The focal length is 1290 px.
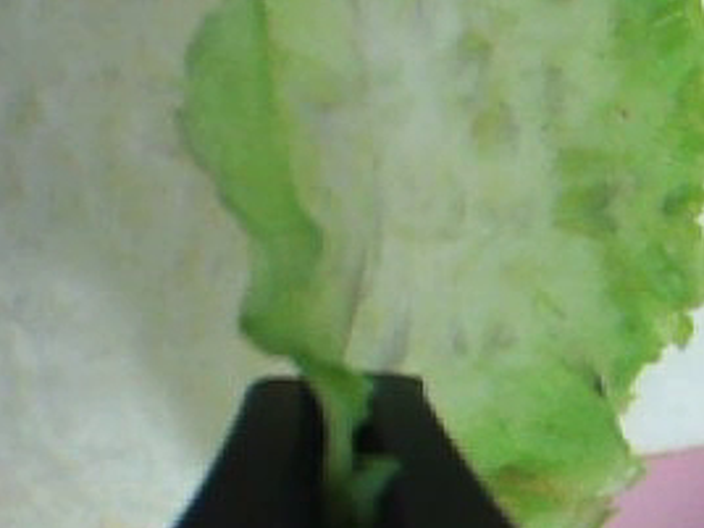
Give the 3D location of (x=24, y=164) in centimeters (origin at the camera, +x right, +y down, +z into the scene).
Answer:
(-3.7, -1.1, 14.4)

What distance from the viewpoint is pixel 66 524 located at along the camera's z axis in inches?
6.10

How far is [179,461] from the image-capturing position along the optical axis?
15.8cm

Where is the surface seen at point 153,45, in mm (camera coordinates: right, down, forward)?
(-23, -25, 147)

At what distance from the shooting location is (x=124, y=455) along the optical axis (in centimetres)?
15.5

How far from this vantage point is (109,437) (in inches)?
6.05

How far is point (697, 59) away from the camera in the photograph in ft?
0.557

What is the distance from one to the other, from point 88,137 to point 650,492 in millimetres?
116

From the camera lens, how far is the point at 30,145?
0.144m

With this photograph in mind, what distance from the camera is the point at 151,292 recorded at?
0.151 meters

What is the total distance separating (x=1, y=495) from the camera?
0.152 m

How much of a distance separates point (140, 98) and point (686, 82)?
0.072 meters

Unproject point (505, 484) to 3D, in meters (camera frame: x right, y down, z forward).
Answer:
(0.019, 0.027, 0.167)

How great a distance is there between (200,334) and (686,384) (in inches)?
2.98

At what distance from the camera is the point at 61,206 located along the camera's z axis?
14.6 cm
